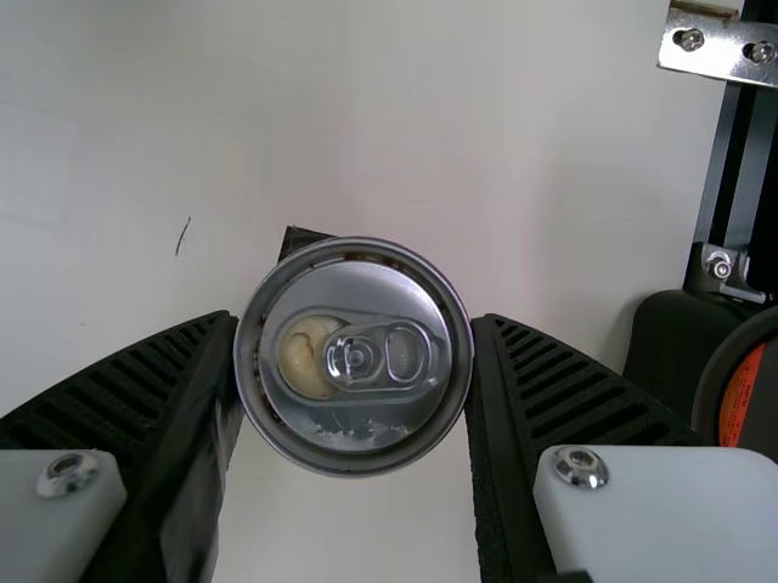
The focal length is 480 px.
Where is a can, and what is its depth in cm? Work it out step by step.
Location: (353, 355)
Opposite edges: (353, 237), (353, 475)
Apparent size = 475 - 237 = 238 px
Actual size ≈ 5.5 cm
Depth = focal length × actual size / apparent size = 480 × 5.5 / 238 = 11.1 cm
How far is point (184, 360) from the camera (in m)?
0.104
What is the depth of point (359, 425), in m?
0.110
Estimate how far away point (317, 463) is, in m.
0.108
